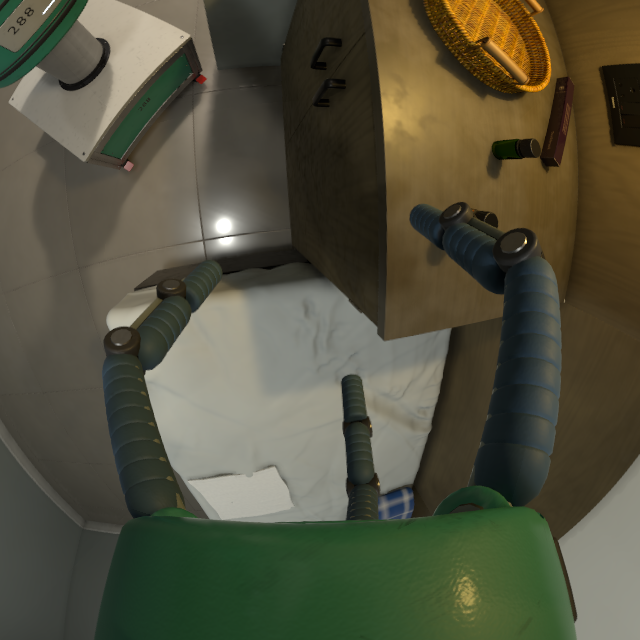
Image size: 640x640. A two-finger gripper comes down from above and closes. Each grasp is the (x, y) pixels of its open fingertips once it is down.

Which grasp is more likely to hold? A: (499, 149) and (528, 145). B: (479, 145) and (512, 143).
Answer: A

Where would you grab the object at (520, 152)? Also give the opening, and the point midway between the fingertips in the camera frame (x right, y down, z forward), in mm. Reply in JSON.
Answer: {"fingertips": [[510, 131], [518, 167]], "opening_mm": 45, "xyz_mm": [222, -195, 222]}

